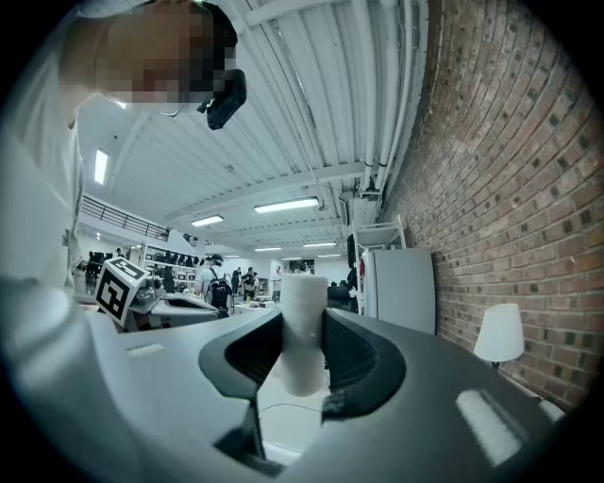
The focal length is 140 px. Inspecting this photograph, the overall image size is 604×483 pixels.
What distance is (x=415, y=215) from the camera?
1239mm

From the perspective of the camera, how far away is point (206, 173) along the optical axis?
6.605 ft

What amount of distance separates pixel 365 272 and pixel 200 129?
2.42 meters

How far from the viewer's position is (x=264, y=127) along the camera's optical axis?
1370 millimetres

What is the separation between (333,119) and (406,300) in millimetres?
1866

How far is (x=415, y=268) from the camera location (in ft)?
3.07

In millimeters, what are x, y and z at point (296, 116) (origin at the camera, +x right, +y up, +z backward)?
(-76, 1259, -1191)

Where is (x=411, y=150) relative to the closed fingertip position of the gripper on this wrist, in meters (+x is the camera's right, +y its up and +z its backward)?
(1.036, 0.907, -0.934)

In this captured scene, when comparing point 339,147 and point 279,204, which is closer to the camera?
point 339,147

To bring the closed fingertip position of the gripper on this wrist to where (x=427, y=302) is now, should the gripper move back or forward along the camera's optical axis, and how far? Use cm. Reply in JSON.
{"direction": "forward", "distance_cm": 73.4}

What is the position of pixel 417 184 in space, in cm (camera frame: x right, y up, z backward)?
(107.3, 52.4, -109.5)

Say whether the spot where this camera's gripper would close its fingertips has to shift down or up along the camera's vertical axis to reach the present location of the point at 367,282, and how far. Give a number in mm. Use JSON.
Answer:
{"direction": "down", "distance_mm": 316}

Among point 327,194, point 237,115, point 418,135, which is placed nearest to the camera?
point 418,135

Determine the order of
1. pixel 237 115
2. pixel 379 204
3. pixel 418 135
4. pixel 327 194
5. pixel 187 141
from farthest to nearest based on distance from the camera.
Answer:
pixel 327 194 → pixel 379 204 → pixel 187 141 → pixel 237 115 → pixel 418 135

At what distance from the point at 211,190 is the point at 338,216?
9.813 feet

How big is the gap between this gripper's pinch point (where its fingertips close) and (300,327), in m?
0.02

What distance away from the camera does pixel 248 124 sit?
1.31 meters

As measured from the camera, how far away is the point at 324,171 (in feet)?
6.47

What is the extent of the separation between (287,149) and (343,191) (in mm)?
1369

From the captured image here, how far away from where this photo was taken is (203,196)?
8.777ft

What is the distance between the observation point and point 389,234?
5.743ft

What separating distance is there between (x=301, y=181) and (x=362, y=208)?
123.6 cm

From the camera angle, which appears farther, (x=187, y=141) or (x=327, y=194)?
(x=327, y=194)

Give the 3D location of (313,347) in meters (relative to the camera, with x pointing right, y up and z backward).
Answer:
(0.007, -0.076, -0.087)

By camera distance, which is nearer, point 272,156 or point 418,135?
point 418,135

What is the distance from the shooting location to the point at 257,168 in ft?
6.64

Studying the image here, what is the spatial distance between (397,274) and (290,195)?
7.720 feet
